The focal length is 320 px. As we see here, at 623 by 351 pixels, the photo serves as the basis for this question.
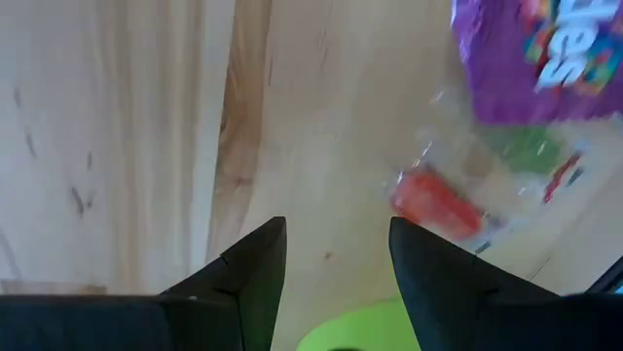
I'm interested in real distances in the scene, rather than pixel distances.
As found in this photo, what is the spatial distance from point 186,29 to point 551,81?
12.1 centimetres

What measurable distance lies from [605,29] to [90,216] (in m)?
0.198

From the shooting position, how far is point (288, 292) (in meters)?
0.167

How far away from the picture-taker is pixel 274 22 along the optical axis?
0.098 metres

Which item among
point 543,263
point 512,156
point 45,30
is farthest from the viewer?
point 543,263

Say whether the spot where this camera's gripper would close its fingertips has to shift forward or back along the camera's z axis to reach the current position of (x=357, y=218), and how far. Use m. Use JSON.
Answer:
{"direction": "forward", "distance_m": 0.035}

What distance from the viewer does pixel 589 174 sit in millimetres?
144

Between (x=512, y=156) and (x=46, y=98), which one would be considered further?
(x=512, y=156)

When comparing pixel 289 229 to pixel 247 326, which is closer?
pixel 247 326

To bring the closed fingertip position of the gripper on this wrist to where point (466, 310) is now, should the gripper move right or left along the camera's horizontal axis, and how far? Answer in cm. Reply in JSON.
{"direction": "right", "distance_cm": 2.1}

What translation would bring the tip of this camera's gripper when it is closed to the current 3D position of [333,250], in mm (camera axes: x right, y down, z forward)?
(-1, 16, 44)

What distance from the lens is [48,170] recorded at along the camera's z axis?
4.56 inches

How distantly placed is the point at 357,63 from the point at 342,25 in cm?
1.3

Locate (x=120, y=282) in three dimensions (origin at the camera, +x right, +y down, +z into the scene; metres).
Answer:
(-0.093, 0.050, 0.150)

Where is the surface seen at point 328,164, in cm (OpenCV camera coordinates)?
(0.6, -0.6, 12.7)

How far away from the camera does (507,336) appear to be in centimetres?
5.2

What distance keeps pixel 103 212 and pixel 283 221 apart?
0.081 meters

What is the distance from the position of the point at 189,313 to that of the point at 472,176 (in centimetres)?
13.2

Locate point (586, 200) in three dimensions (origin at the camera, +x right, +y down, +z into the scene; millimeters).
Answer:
(134, 11, 153)

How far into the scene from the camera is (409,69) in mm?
110

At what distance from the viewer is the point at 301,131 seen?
118 mm

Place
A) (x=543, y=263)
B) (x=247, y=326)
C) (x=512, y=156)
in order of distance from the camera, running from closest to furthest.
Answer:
(x=247, y=326) < (x=512, y=156) < (x=543, y=263)

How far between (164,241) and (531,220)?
0.177 meters

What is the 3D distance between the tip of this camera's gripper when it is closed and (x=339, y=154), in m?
0.033

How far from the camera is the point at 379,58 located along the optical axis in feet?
0.351

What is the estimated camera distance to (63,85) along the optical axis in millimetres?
101

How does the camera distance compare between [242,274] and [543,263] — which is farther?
[543,263]
